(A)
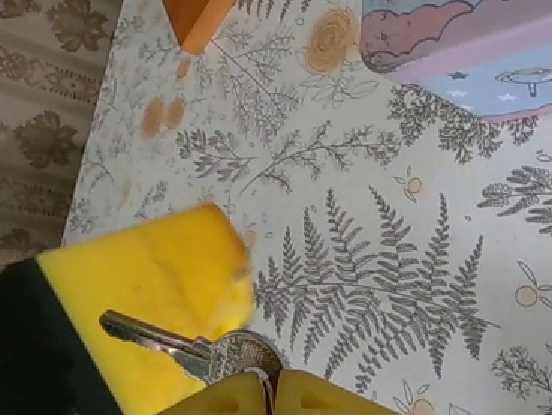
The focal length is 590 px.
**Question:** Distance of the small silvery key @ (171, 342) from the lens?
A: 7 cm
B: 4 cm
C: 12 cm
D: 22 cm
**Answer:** C

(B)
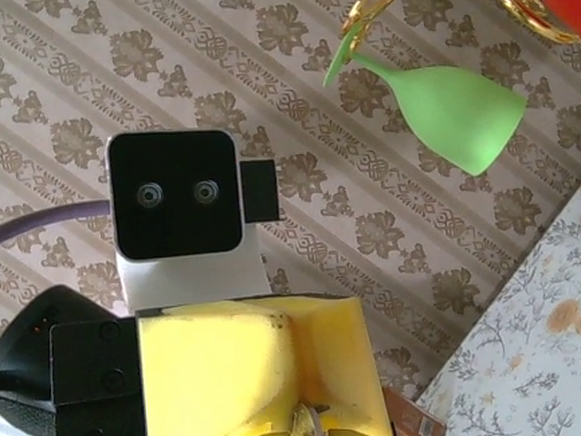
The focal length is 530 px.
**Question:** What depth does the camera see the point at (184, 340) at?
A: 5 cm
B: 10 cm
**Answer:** B

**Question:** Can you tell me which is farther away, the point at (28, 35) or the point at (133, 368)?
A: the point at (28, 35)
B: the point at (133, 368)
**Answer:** A

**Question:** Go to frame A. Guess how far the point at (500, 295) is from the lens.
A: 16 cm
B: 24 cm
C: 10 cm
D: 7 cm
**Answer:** B

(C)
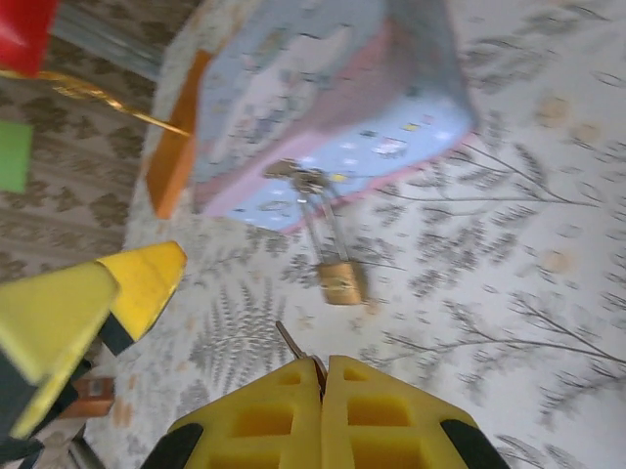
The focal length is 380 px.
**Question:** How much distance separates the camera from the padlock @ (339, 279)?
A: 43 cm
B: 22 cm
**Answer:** B

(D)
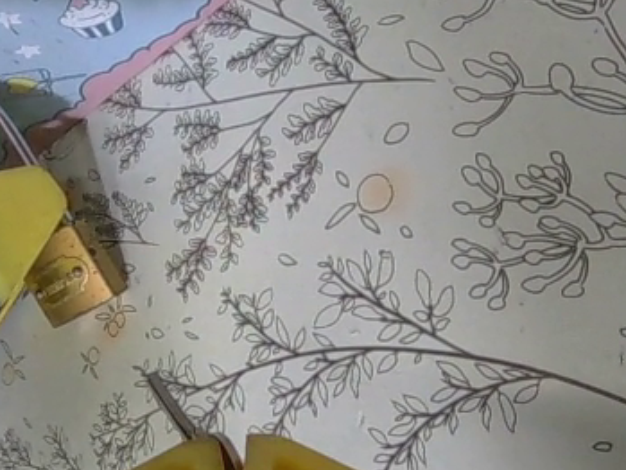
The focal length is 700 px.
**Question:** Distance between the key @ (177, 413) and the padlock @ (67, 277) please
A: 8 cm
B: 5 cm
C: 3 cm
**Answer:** B

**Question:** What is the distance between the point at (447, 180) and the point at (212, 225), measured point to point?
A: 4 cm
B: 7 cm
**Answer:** B

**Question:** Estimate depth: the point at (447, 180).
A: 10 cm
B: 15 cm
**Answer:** B

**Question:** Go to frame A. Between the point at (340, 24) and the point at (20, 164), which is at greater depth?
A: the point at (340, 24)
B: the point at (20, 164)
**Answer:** B

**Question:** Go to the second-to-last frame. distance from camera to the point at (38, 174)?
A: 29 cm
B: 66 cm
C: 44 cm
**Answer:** B

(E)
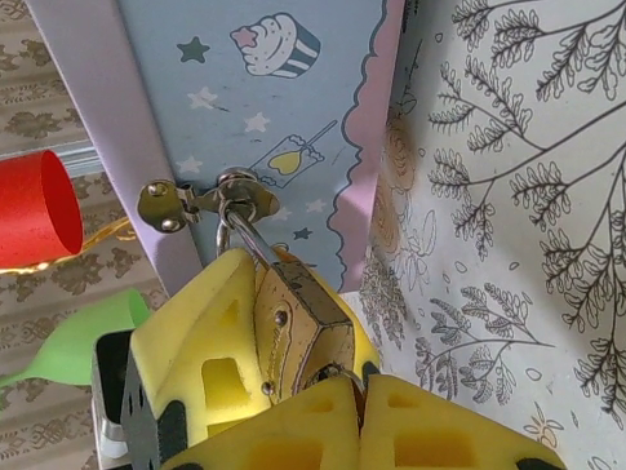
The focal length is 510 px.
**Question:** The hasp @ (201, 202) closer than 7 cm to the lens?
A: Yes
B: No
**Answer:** B

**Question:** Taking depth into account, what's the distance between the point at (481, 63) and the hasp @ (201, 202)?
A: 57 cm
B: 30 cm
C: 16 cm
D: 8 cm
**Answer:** D

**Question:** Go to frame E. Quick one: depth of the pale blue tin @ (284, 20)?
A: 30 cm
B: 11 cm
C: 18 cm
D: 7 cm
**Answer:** B

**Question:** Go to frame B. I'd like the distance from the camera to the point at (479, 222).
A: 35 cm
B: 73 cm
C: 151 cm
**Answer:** B

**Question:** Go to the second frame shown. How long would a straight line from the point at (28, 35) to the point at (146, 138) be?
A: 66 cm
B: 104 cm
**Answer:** A

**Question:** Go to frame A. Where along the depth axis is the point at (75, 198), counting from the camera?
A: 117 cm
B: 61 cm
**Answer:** B

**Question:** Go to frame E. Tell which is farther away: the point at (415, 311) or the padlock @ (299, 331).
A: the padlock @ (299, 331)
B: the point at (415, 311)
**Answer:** B

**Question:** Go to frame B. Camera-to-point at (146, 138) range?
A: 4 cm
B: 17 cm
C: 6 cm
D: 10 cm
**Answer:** B

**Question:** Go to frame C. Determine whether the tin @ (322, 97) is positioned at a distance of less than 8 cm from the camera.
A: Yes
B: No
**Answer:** B

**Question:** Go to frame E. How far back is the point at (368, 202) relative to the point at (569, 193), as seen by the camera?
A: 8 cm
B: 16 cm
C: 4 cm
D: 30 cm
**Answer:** A

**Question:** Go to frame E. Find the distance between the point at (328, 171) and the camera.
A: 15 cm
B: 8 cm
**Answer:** A

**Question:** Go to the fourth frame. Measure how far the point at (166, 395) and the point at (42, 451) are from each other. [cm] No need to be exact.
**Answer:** 7 cm

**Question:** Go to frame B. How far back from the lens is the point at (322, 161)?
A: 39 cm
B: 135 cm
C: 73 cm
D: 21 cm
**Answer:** C

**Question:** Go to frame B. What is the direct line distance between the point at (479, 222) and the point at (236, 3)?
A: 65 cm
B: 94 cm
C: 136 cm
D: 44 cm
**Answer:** D

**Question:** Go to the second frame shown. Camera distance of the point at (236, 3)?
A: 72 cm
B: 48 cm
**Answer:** A

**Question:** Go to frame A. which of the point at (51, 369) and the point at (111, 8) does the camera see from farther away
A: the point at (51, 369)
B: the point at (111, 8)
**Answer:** B

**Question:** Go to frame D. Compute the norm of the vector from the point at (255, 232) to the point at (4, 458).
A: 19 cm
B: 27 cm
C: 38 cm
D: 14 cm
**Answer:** D

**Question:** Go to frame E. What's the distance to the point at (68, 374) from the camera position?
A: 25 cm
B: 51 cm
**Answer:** B

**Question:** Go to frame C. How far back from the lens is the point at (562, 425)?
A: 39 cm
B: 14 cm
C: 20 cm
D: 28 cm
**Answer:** B

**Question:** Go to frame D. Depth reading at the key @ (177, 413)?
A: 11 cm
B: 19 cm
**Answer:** B

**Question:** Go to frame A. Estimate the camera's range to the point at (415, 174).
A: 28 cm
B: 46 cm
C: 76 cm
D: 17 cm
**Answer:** A

